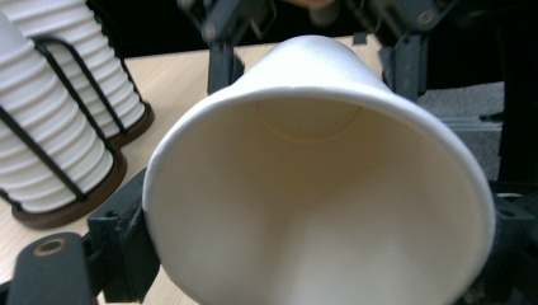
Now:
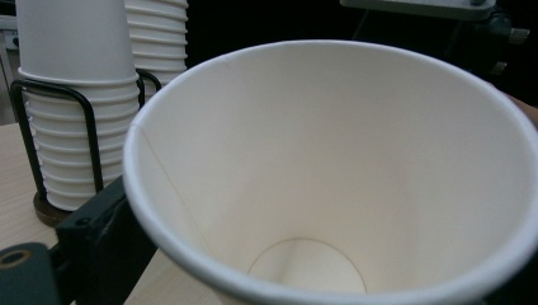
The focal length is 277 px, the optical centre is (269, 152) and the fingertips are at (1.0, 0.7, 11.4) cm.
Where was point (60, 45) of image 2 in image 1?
out of view
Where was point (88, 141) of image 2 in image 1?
[16, 136]
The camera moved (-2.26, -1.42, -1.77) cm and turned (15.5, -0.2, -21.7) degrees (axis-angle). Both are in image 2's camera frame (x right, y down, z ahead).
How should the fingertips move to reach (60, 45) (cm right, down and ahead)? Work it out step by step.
Match in image 1: out of view, so can't triangulate
Depth by eye ≈ 20.3 cm
Right of the camera ≈ -15.5 cm
Down from the camera ≈ -8.0 cm
From the fingertips = (right, down, depth) - fingertips = (-15.5, -8.0, 20.3) - (1.0, 0.7, 11.4) = (-16.5, -8.7, 8.9) cm
If I closed now, would that point be between the fingertips? no
